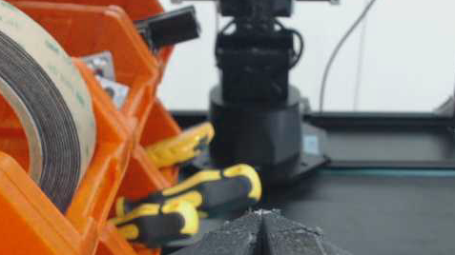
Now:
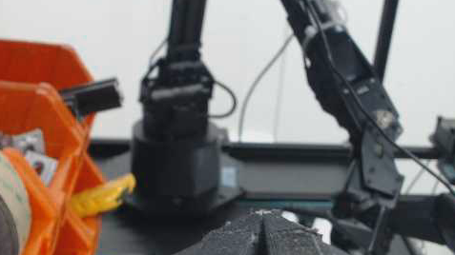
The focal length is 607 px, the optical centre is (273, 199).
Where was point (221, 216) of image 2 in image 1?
[303, 185]
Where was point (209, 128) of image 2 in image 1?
[290, 89]
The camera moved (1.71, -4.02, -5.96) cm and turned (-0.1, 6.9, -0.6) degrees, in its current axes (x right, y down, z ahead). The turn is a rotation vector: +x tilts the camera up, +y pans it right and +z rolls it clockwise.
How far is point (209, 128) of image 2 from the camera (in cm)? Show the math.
Same point in image 1: (290, 89)
Lens distortion: small
With the camera's turn undone = (290, 89) rotated by (0.1, -6.9, 0.6) degrees = (218, 87)
Disparity in y = 87 - 128 = -41 px
Pixels from centre = 87 - 199 = -112 px
Depth = (focal length × move down - pixels from centre × move ahead) / disparity = (607 × (-4.02) - (-112) × (-5.96)) / (-41) = (-2440.14 - 667.52) / (-41) = -3107.66 / (-41) = 75.8 cm
